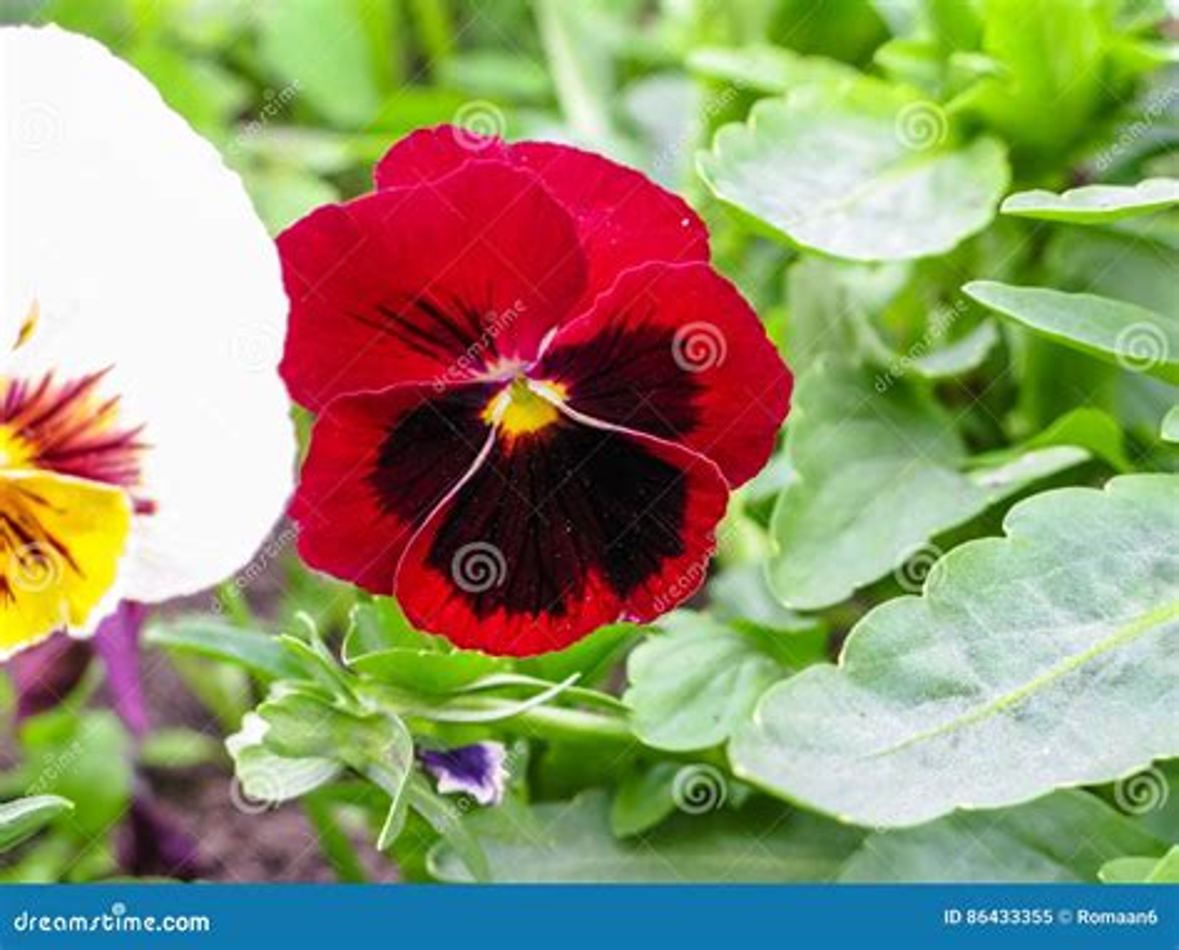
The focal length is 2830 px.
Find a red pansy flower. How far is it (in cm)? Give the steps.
Location: (518, 391)
Edge pixels: (414, 138), (613, 620)
Apparent span = √((613 − 414)² + (620 − 138)²) = 521 px
Physical span ≈ 6.3 cm
Distance from the camera = focal length × physical span / apparent span = 2830 × 6.3 / 521 = 34.2 cm
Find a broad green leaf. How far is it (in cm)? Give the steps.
Location: (655, 851)
Edge pixels: (441, 846), (854, 846)
Apparent span = 854 − 441 = 413 px
Physical span ≈ 5.6 cm
Distance from the camera = focal length × physical span / apparent span = 2830 × 5.6 / 413 = 38.4 cm
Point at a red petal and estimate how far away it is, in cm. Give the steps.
Location: (563, 540)
Edge pixels: (399, 598), (722, 483)
Apparent span = √((722 − 399)² + (598 − 483)²) = 343 px
Physical span ≈ 4.2 cm
Distance from the camera = focal length × physical span / apparent span = 2830 × 4.2 / 343 = 34.7 cm
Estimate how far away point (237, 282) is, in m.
0.337
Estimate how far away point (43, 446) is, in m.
0.344
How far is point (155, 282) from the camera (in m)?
0.339
